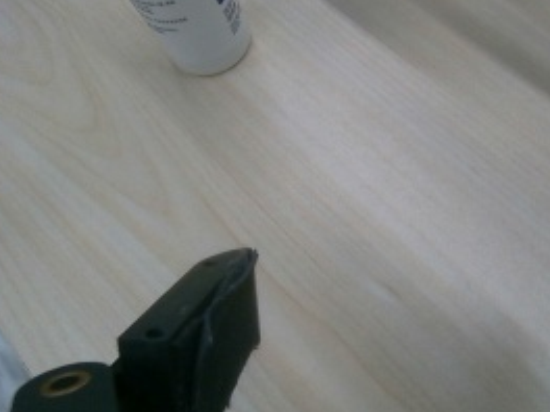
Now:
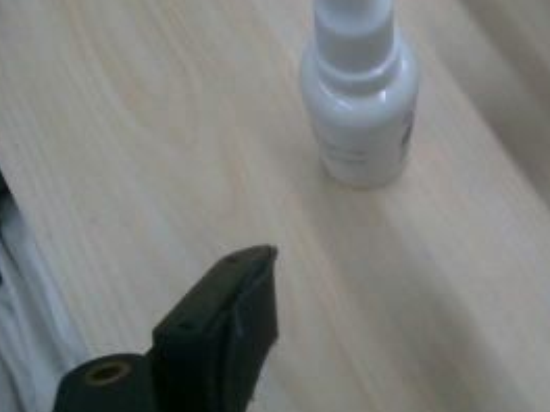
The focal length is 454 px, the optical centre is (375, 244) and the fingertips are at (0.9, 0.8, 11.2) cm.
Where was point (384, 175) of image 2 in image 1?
[227, 54]
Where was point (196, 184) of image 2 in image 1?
[58, 110]
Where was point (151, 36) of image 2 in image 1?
out of view
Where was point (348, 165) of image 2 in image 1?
[176, 32]
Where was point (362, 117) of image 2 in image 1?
out of view
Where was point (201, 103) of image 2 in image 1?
[53, 43]
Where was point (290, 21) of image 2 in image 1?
out of view
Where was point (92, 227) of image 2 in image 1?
out of view
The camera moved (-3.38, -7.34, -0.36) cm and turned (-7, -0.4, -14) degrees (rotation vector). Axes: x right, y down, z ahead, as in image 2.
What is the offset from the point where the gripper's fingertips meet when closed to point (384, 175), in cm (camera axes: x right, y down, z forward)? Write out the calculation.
In image 1: (227, 54)
Lens distortion: small
Without the rotation = (227, 54) rotated by (7, 0.4, 14) degrees = (281, -47)
Shift in y = -47 - 175 = -222 px
Pixels from centre = -47 - 244 = -291 px
Depth = (focal length * move down - pixels from centre * move ahead) / shift = (454 * (-7.34) - (-291) * (-0.36)) / (-222) = (-3332.36 - 104.76) / (-222) = -3437.12 / (-222) = 15.5 cm
Right of the camera = (x - centre x) * depth / focal length = (384 - 375) * 15.5 / 454 = 0.3 cm
Down from the camera = (y - centre y) * depth / focal length = (175 - 244) * 15.5 / 454 = -2.4 cm
Offset = (right, down, depth) - fingertips = (0.3, -2.4, 15.5) - (0.9, 0.8, 11.2) = (-0.6, -3.2, 4.3) cm
Between the fingers? no
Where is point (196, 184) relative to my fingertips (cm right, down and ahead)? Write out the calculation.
In image 1: (58, 110)
Lens distortion: small
Without the rotation = (58, 110) rotated by (7, 0.4, 14) degrees = (96, -29)
Shift in y = -29 - 184 = -213 px
Pixels from centre = -29 - 244 = -273 px
Depth = (focal length * move down - pixels from centre * move ahead) / shift = (454 * (-7.34) - (-273) * (-0.36)) / (-213) = (-3332.36 - 98.28) / (-213) = -3430.64 / (-213) = 16.1 cm
Right of the camera = (x - centre x) * depth / focal length = (196 - 375) * 16.1 / 454 = -6.3 cm
Down from the camera = (y - centre y) * depth / focal length = (184 - 244) * 16.1 / 454 = -2.1 cm
Offset = (right, down, depth) - fingertips = (-6.3, -2.1, 16.1) - (0.9, 0.8, 11.2) = (-7.2, -2.9, 4.9) cm
Between the fingers? no
